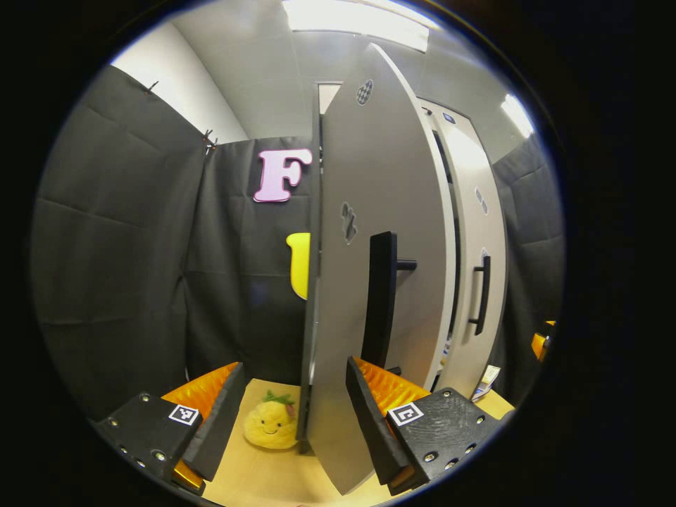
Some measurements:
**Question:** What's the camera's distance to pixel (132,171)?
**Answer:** About 60.8 cm.

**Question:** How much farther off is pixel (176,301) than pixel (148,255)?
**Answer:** About 17.0 cm.

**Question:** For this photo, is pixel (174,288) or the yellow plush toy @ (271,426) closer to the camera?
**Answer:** The yellow plush toy @ (271,426).

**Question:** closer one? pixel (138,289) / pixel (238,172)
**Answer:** Pixel (138,289).

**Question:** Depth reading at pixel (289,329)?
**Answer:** About 96.8 cm.

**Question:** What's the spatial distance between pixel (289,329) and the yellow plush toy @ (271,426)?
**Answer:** About 56.3 cm.

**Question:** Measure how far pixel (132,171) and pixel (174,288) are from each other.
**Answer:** About 71.7 cm.

